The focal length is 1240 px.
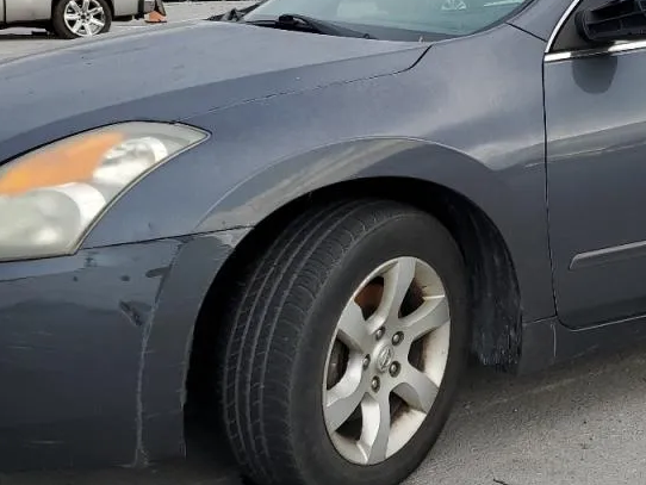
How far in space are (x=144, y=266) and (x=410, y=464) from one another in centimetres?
89

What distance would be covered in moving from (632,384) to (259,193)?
158 centimetres

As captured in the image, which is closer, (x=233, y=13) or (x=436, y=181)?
(x=436, y=181)

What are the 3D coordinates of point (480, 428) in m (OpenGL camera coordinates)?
(0.45, -0.53, -3.51)

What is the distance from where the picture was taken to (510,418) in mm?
3572

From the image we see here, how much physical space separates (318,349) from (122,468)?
792 mm

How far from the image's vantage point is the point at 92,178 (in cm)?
275

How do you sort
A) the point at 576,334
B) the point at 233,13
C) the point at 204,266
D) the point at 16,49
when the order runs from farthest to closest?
the point at 16,49 → the point at 233,13 → the point at 576,334 → the point at 204,266

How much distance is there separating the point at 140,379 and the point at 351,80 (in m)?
0.87

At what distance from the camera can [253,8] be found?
426cm

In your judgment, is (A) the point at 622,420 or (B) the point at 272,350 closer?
(B) the point at 272,350

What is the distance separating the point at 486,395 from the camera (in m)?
3.76

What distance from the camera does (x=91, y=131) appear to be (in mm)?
2824

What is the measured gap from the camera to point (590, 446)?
334cm

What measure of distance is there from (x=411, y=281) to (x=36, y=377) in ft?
2.98

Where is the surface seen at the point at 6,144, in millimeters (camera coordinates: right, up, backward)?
(-694, 218, -2857)

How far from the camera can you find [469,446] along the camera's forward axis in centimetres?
340

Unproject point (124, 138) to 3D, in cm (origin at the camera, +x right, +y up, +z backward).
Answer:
(-43, 23, -281)

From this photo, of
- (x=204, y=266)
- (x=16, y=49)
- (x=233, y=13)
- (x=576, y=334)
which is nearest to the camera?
(x=204, y=266)

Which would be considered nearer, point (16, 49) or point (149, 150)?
point (149, 150)

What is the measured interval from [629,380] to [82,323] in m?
1.86

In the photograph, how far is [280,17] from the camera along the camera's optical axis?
383 cm

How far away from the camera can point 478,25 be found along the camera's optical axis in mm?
3304
